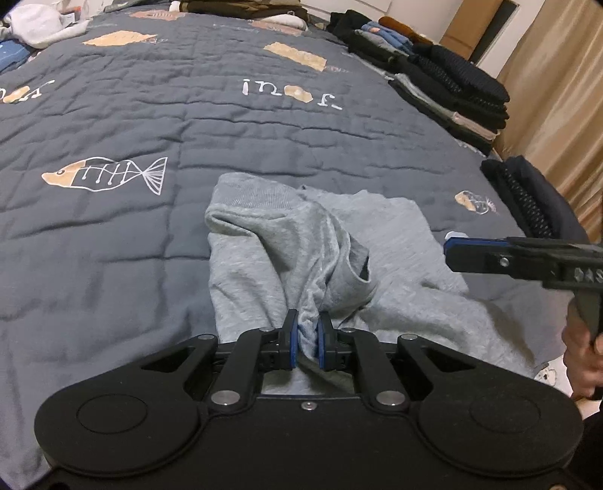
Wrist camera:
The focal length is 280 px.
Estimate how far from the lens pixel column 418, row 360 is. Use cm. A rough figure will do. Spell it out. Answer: Eight centimetres.
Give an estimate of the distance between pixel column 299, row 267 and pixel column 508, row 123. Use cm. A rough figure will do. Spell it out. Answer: One hundred eighty-four centimetres.
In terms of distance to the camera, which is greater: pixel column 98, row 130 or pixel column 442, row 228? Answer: Pixel column 442, row 228.
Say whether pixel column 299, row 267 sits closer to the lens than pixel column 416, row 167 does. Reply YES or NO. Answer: YES.
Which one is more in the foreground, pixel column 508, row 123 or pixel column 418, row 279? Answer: Pixel column 418, row 279.
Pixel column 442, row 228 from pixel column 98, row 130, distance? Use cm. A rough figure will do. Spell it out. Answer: Forty-six centimetres.
